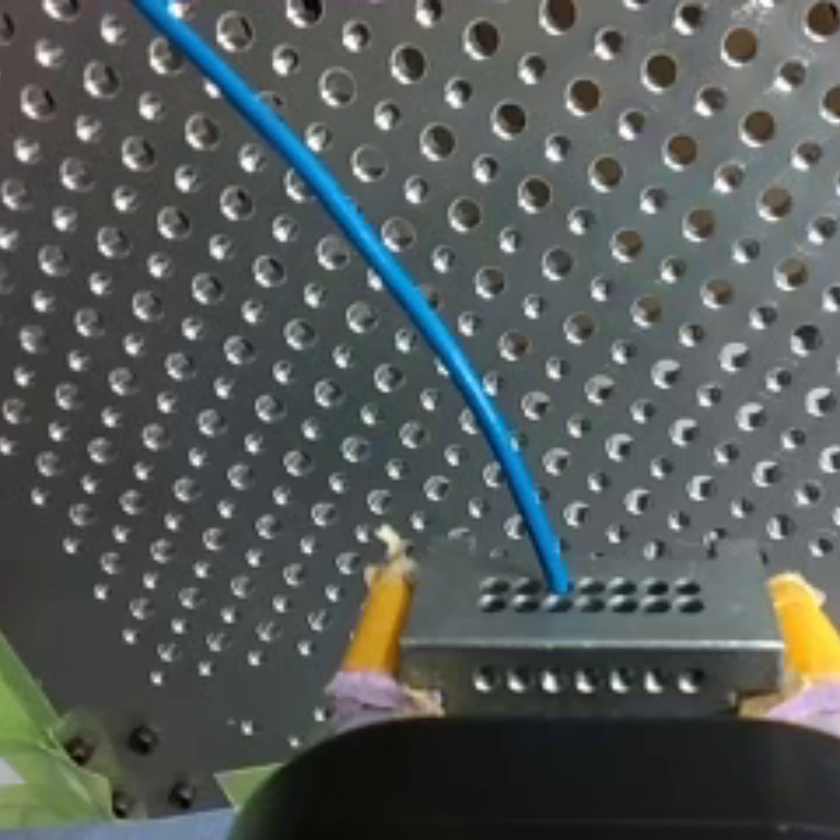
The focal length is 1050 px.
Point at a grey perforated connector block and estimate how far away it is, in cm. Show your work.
Location: (652, 642)
Edge pixels: (407, 630), (778, 630)
Apparent size = 778 - 407 = 371 px
Physical size ≈ 4.0 cm
Distance from the camera = focal length · physical size / apparent size = 1050 · 4.0 / 371 = 11.3 cm
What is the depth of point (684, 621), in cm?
11.4
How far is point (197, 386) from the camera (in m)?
0.321
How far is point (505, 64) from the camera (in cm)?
26.5
